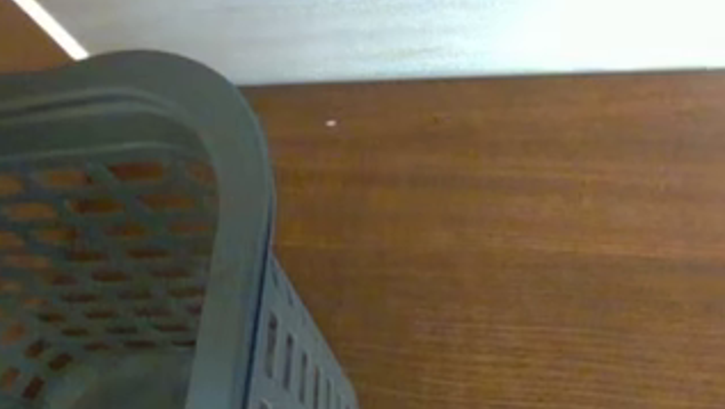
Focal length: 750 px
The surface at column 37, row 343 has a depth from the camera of 49.1 cm.
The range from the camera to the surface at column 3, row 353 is 47.8 cm.
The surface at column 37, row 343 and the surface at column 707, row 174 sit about 46.1 cm from each other.
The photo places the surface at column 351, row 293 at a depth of 53.2 cm.
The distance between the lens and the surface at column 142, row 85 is 27.0 cm.
